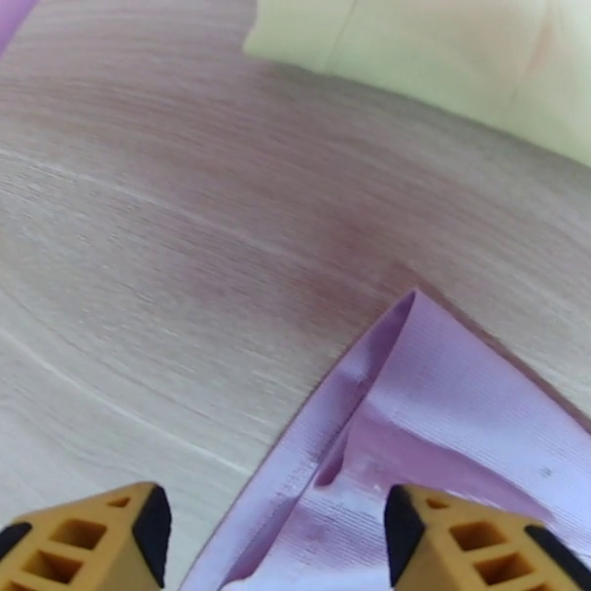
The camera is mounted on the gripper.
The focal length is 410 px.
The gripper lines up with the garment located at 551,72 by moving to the right.
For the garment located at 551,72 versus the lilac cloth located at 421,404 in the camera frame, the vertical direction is up.
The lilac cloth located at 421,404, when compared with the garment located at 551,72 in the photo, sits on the left.
